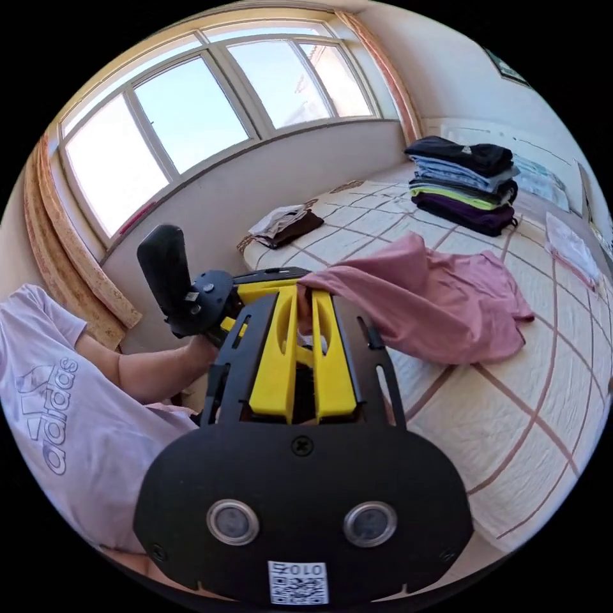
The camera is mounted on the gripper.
Measured from the camera, the spot at pixel <394, 204> is 65.4 centimetres away.
The direct distance between the spot at pixel <177, 446> and the spot at pixel <337, 366> works out to 6.8 centimetres.
Between the spot at pixel <154, 316> and the spot at pixel <337, 366>, the object deeper in the scene is the spot at pixel <154, 316>.
In this image, the depth of the spot at pixel <424, 406> is roughly 21.4 centimetres.
Given the spot at pixel <354, 398> and the spot at pixel <177, 446>, the farther one from the lens is the spot at pixel <354, 398>.
Judging by eye, the spot at pixel <267, 224> is 66.8 centimetres from the camera.
